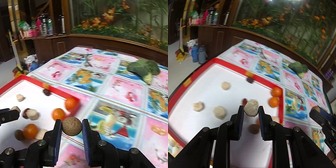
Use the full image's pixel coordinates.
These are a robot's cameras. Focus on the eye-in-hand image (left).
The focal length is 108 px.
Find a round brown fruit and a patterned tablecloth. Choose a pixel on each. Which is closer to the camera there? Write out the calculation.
Round brown fruit: at (72, 126), depth ≈ 11.0 cm
Patterned tablecloth: at (160, 120), depth ≈ 20.1 cm
Depths: 11.0 < 20.1
Closer: round brown fruit
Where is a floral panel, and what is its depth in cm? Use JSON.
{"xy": [133, 15], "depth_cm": 74.8}
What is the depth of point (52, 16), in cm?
117.5
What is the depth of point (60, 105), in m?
0.272
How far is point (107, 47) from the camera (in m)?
1.083
